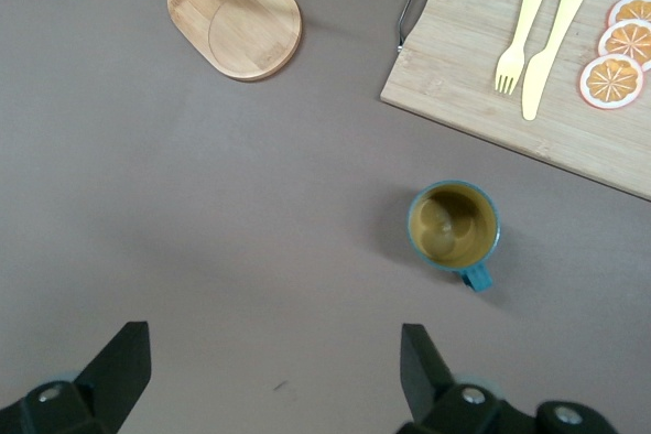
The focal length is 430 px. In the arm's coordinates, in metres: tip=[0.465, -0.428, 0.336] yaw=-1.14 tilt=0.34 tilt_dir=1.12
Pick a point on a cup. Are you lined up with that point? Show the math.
Cup: pixel (454, 219)
Going straight down, the gripper lands at: (359, 287)
Error right in the picture ≈ 0.107 m
Error up in the picture ≈ 0.073 m
Picture right, in the arm's axes = (cos(yaw), sin(yaw)) = (cos(-1.14), sin(-1.14)) = (0.418, -0.909)
Picture up, in the arm's axes = (-sin(yaw), cos(yaw)) = (0.909, 0.418)
Move = error right × picture right + error up × picture up = 0.107 × (0.418, -0.909) + 0.073 × (0.909, 0.418) = (0.111, -0.067) m
Goal = tip + move = (0.465, -0.428) + (0.111, -0.067) = (0.576, -0.495) m
Distance to move = √(0.111² + (-0.067)²) = 0.130 m
Lined up (within 0.02 m)? 0.130 ≥ 0.02, so no
